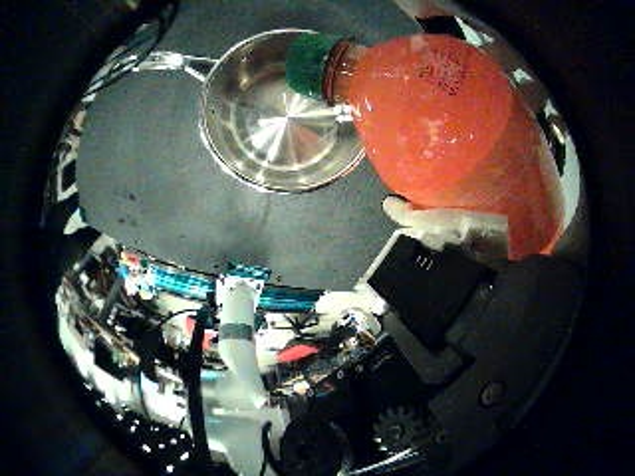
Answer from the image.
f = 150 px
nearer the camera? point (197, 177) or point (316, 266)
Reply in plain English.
Point (197, 177) is closer to the camera.
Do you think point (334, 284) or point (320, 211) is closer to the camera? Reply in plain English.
Point (320, 211) sits closer.
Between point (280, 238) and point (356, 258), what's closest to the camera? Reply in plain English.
Point (280, 238) sits closer.
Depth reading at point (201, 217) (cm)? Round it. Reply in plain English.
Around 22 centimeters.
